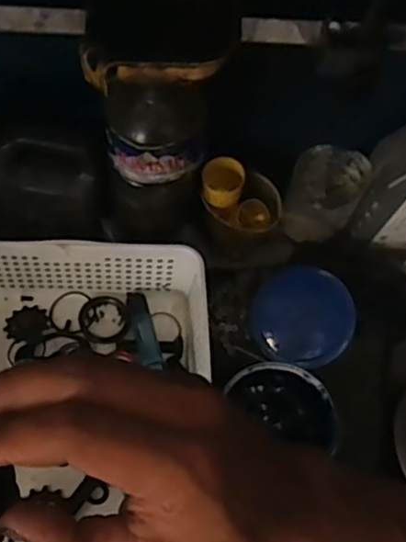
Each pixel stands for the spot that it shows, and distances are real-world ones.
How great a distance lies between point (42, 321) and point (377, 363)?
34.1 centimetres

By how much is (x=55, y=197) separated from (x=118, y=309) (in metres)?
0.138

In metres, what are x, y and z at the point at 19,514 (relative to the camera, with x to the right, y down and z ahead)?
(-0.072, 0.096, 0.230)

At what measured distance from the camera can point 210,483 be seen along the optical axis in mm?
214

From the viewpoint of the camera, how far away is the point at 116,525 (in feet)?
0.770

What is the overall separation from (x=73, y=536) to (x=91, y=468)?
4.2cm

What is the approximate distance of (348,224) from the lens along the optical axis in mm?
683

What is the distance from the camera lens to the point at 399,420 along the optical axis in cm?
63.0

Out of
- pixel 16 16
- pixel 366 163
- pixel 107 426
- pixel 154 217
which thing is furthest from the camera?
pixel 366 163

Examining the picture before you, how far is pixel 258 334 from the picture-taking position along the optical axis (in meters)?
0.646

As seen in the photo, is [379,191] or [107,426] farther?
[379,191]

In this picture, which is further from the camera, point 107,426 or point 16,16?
point 16,16

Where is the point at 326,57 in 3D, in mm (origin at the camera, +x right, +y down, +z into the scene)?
(85, -150, 501)

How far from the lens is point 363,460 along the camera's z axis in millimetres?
613

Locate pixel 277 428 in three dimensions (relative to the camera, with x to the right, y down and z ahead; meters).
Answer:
(0.066, 0.145, 0.572)

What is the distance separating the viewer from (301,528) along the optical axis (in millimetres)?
263

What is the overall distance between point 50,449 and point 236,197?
44.8cm

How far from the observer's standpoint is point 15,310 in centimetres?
62.1

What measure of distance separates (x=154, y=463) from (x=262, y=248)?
51.7 centimetres

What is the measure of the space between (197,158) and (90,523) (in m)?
0.345

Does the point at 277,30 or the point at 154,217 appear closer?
the point at 277,30

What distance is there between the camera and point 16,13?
0.464 m

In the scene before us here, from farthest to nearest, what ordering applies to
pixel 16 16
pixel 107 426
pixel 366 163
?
pixel 366 163
pixel 16 16
pixel 107 426
